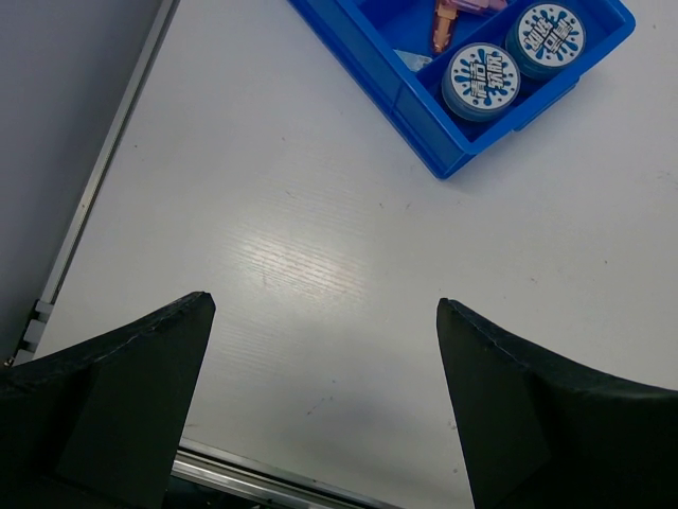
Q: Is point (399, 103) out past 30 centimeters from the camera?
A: yes
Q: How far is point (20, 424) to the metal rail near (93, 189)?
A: roughly 39.9 centimeters
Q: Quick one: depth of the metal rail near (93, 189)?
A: roughly 40.1 centimeters
